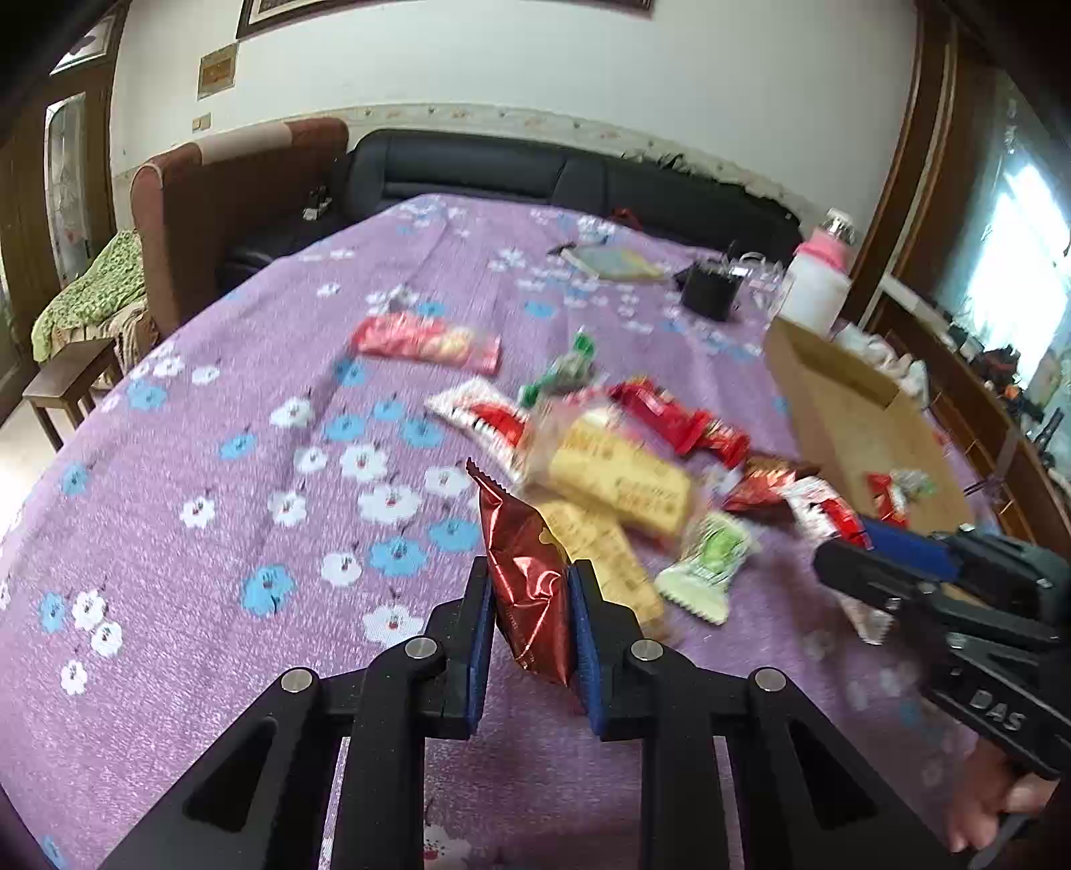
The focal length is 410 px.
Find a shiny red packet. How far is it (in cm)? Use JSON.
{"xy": [525, 569], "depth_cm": 10.5}
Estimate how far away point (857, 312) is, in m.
1.20
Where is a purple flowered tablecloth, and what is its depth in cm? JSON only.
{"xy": [220, 482], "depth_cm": 15.9}
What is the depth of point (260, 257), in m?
0.89
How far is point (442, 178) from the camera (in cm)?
119.8
